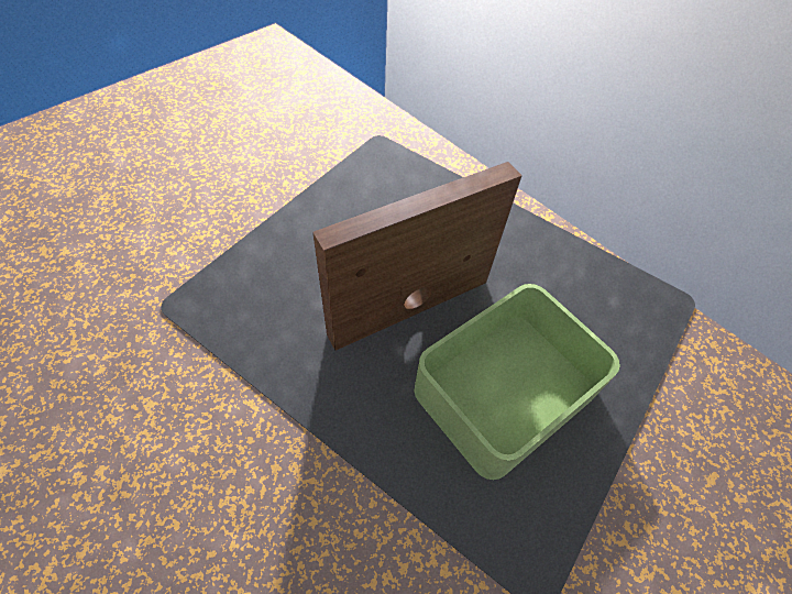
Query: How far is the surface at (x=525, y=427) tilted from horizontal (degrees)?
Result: 0°
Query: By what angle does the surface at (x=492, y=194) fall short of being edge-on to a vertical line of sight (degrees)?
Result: 1°
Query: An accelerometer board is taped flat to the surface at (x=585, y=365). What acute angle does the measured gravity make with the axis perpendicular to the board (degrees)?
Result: 90°
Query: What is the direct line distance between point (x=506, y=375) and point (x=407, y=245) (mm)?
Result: 166mm
